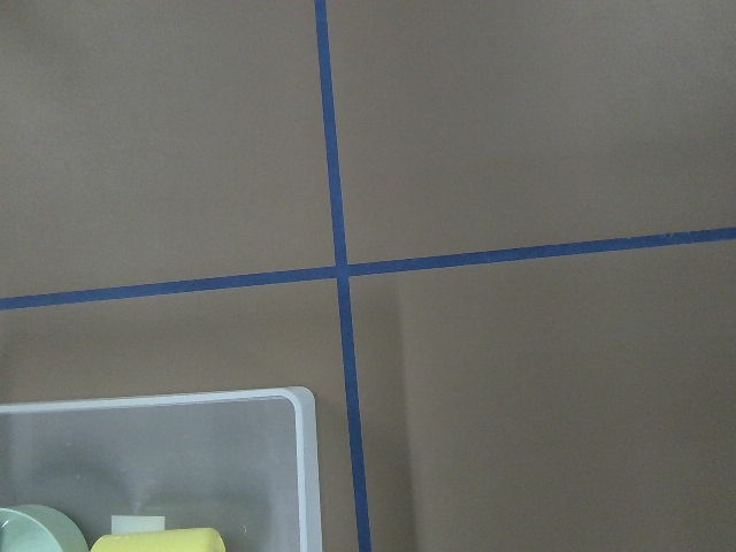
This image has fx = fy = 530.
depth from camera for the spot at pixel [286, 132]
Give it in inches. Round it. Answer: The range from the camera to the spot at pixel [286, 132] is 18 inches.
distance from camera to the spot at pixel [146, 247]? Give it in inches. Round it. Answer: From the viewpoint of this photo, the spot at pixel [146, 247] is 18 inches away.
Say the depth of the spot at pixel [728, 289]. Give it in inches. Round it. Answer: The camera's distance to the spot at pixel [728, 289] comes out to 17 inches.
